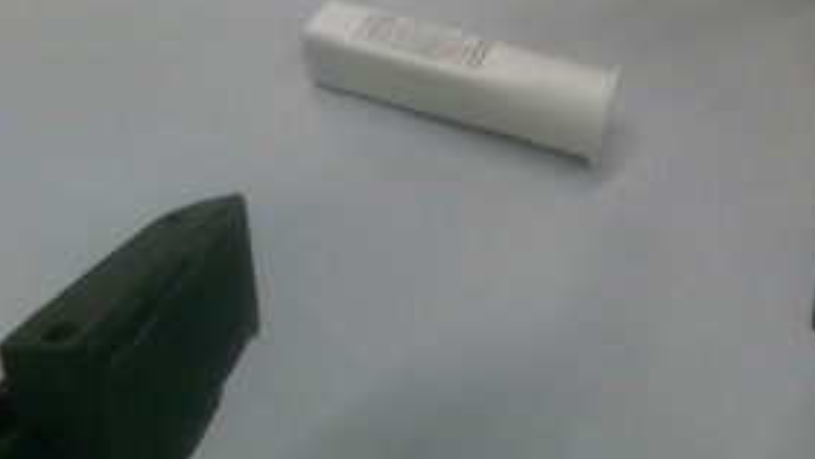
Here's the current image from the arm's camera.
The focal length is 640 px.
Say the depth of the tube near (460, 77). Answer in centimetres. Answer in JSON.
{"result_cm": 17.1}
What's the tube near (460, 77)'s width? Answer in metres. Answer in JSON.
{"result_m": 0.024}
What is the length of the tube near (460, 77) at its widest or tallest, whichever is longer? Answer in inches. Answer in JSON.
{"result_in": 3.5}
